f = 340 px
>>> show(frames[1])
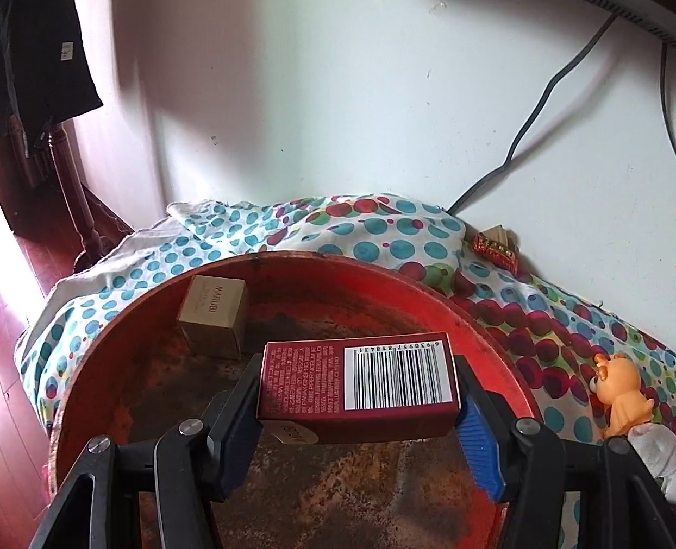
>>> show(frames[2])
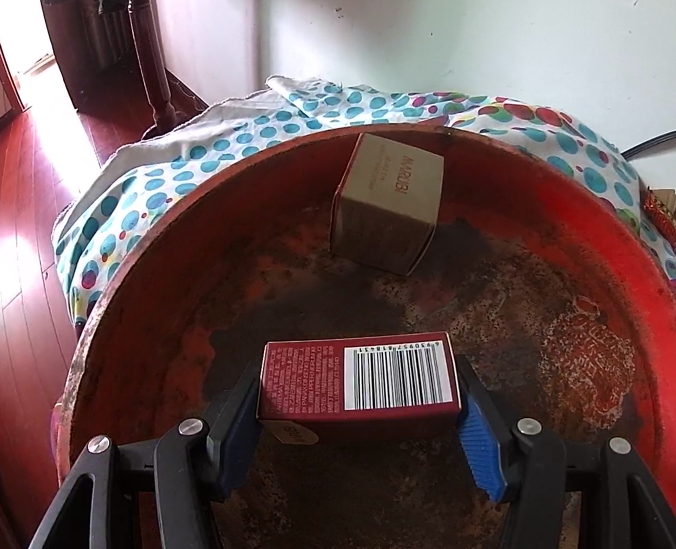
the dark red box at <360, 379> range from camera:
9.8 cm
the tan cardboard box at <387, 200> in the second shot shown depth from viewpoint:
13.1 cm
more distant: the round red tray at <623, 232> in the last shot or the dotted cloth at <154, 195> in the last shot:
the dotted cloth
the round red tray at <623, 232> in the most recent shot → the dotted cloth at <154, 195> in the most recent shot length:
41.6 cm
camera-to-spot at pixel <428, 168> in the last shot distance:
14.4 cm
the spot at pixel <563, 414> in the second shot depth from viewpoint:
13.4 cm
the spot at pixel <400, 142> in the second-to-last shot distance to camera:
38.2 cm
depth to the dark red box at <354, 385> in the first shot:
9.6 cm
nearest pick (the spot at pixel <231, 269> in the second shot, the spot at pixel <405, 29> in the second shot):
the spot at pixel <231, 269> in the second shot
